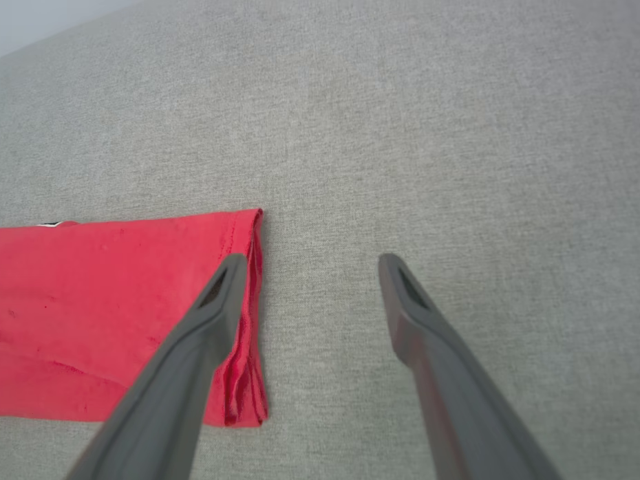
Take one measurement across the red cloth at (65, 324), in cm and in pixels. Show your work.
Real size ≈ 13.3 cm
Edges: (63, 223), (68, 420)
Apparent size = sqrt((68 - 63)^2 + (420 - 223)^2) = 197 px
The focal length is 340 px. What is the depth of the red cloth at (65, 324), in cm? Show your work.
Depth = focal length * real size / apparent size = 340 * 13.3 / 197 = 23.0 cm
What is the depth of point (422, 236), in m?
0.184
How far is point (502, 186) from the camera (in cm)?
18.2
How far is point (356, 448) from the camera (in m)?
0.167
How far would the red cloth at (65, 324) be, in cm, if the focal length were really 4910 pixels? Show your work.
Depth = focal length * real size / apparent size = 4910 * 13.3 / 197 = 331.5 cm
